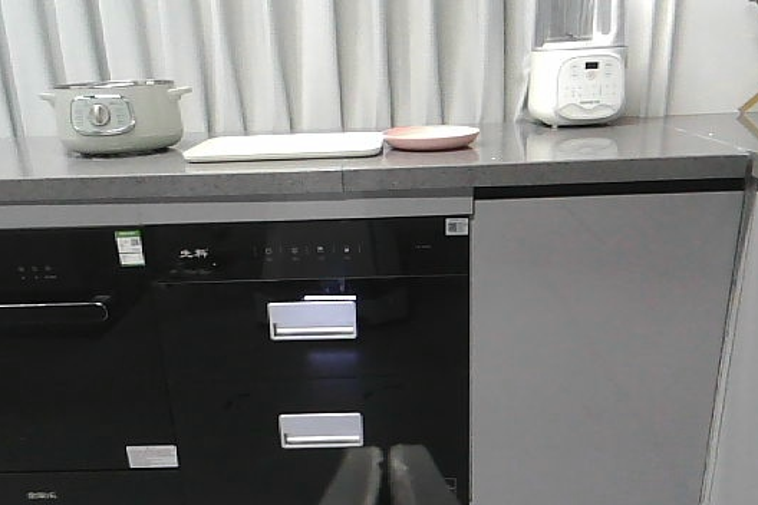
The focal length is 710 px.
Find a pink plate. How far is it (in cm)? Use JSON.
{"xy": [431, 142], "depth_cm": 133.7}
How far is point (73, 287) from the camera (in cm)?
130.3
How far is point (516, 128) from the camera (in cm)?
164.1
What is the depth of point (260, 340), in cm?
134.7
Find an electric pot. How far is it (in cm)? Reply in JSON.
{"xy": [102, 115], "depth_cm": 137.6}
